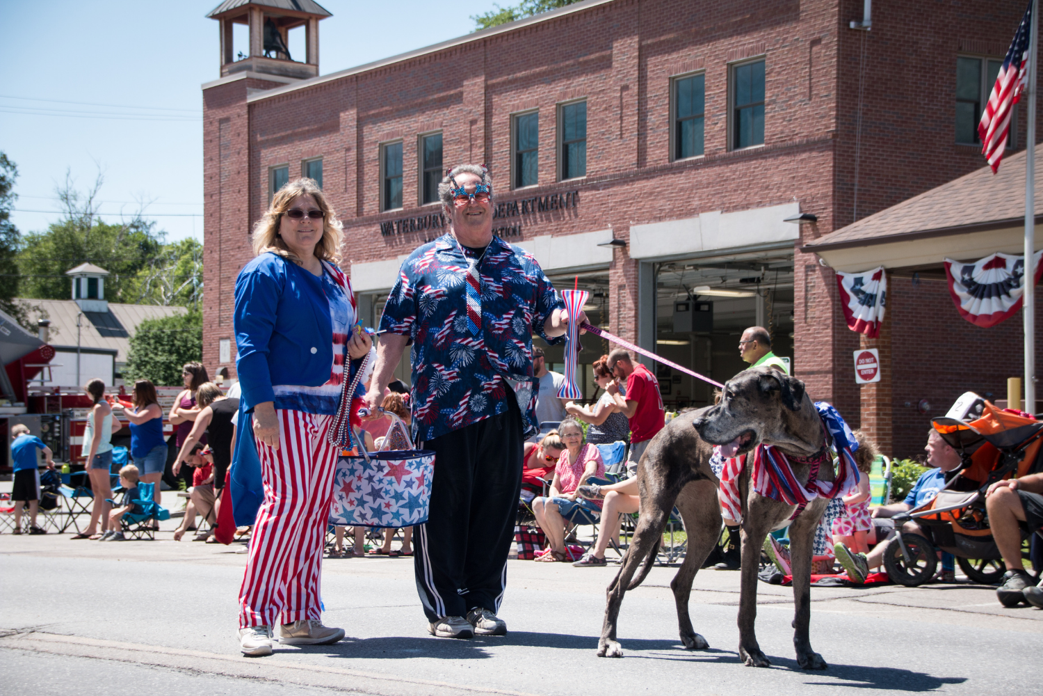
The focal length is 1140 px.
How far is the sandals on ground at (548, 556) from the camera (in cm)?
1121.9
